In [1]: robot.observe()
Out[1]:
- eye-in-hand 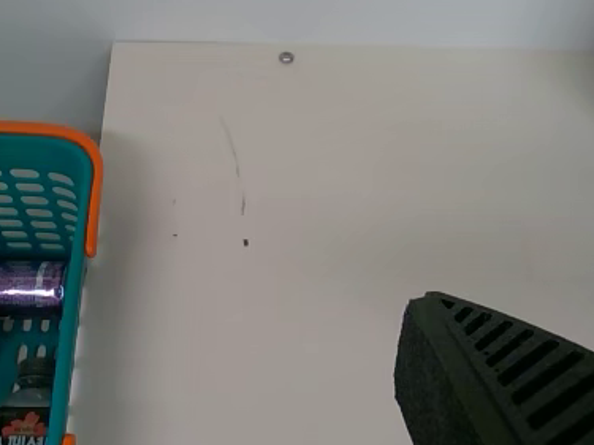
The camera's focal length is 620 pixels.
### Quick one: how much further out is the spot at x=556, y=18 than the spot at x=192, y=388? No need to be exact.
7 inches.

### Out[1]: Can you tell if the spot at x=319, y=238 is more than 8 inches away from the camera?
Yes.

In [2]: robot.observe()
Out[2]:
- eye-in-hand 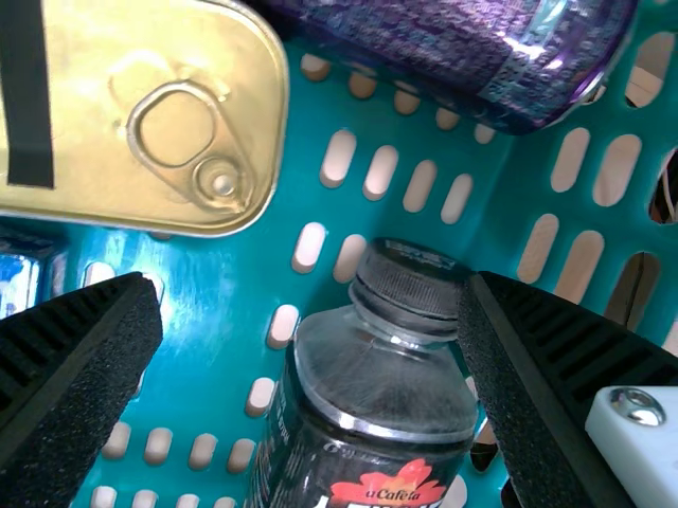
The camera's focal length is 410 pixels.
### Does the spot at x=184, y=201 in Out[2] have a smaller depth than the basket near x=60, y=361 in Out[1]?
Yes.

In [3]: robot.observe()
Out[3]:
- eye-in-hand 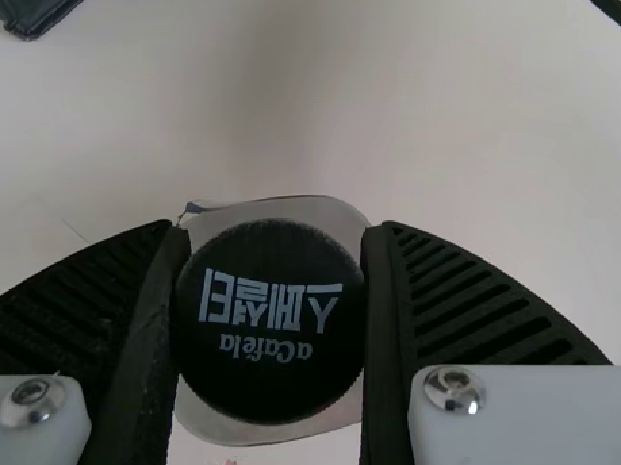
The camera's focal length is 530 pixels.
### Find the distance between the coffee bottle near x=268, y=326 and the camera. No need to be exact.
4 inches.

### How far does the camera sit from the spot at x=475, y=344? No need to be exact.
3 inches.

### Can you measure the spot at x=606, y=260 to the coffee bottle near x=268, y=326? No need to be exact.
12 inches.

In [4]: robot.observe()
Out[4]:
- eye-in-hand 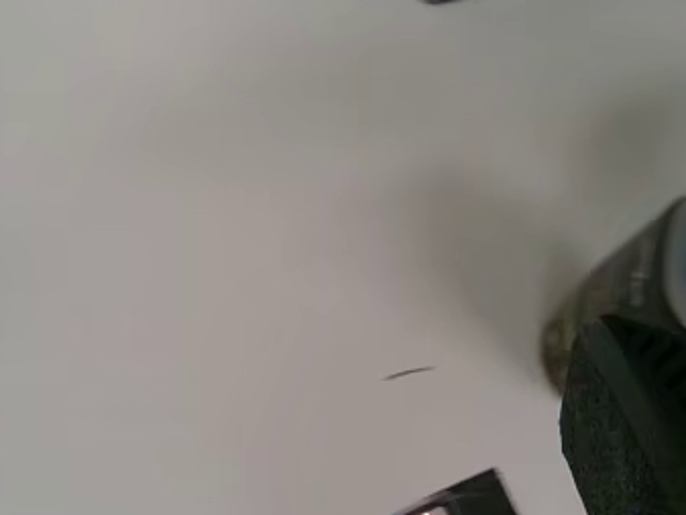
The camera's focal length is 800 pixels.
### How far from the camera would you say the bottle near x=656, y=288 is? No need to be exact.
12 inches.

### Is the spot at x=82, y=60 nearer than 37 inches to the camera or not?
Yes.

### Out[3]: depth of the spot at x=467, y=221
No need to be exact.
13 inches.

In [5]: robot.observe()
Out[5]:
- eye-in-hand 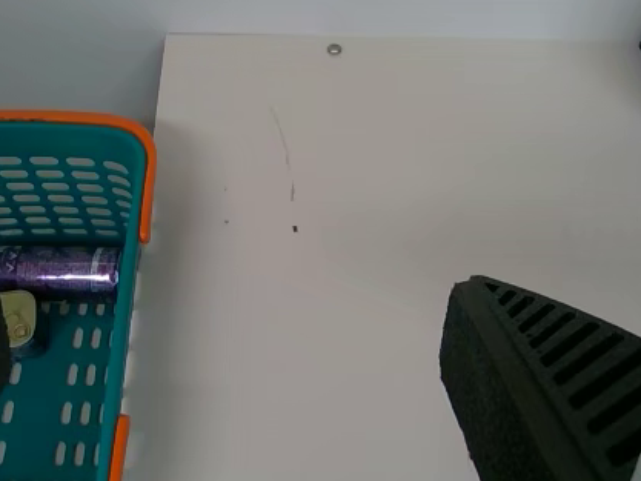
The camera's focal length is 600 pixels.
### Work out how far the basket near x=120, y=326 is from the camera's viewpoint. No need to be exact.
15 inches.

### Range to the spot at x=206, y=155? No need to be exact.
21 inches.

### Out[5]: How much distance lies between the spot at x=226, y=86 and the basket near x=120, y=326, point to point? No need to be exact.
11 inches.

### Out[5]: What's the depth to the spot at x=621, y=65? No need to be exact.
24 inches.

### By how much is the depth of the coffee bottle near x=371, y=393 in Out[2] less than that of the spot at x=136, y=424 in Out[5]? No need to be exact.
11 inches.

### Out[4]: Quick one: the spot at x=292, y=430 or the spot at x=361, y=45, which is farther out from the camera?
The spot at x=361, y=45.

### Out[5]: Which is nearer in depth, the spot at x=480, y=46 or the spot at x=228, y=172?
The spot at x=228, y=172.

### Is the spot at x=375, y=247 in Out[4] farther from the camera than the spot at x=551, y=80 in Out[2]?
Yes.

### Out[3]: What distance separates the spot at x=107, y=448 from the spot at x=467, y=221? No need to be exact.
11 inches.

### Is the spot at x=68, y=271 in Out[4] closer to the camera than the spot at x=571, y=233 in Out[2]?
No.

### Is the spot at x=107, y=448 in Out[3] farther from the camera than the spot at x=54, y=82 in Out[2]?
No.

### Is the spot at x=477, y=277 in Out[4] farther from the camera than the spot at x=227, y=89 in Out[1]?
No.

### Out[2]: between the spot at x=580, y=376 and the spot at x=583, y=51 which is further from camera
The spot at x=583, y=51.

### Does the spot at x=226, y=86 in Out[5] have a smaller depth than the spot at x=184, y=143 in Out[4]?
No.

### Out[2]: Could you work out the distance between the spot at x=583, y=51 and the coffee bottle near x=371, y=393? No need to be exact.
4 inches.

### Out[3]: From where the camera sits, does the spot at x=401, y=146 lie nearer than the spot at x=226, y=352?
No.

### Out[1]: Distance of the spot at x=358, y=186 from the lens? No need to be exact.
21 inches.

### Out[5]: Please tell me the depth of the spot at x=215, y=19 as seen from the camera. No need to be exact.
23 inches.

